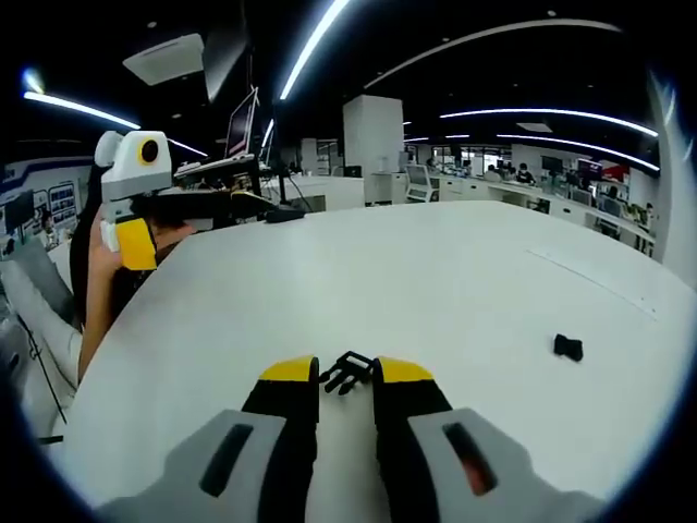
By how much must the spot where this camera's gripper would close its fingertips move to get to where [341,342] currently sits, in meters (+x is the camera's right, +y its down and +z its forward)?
(-0.015, 0.002, 0.022)

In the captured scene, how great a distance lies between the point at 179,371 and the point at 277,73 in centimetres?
449.3

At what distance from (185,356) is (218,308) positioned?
2.61 inches

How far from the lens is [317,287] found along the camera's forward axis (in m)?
0.224

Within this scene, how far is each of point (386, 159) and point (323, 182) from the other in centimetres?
282.9

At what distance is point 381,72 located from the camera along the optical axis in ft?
10.070

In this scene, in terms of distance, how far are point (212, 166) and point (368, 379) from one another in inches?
27.88

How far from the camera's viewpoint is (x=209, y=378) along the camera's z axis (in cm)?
11.3

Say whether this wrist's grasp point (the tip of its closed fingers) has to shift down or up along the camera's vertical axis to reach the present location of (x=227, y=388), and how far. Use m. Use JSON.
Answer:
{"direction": "down", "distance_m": 0.022}

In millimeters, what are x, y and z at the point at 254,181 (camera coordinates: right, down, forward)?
(-369, -309, 818)

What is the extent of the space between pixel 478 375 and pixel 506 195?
10.171 ft

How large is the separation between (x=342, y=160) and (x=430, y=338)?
5.624 metres

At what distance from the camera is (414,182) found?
3201 millimetres

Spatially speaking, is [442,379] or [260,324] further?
[260,324]

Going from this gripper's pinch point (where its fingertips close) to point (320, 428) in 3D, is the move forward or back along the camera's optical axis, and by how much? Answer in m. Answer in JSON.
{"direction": "back", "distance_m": 0.039}

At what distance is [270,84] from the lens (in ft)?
10.678

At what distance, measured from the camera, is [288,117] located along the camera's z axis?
183.97 inches

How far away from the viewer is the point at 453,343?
0.452 ft

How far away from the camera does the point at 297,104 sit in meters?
4.508

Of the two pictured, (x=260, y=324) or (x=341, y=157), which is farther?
(x=341, y=157)

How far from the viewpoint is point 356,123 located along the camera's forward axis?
442.8 centimetres

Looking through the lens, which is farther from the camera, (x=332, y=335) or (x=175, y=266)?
(x=175, y=266)

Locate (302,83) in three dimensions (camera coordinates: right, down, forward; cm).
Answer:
(-89.1, -346.8, 346.1)

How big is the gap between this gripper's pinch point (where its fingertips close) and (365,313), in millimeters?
54

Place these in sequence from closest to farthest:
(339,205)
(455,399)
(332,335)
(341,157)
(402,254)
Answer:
(455,399) → (332,335) → (402,254) → (339,205) → (341,157)

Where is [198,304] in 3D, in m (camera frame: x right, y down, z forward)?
(-0.151, 0.046, 0.194)

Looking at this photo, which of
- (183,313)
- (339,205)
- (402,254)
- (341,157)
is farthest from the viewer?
(341,157)
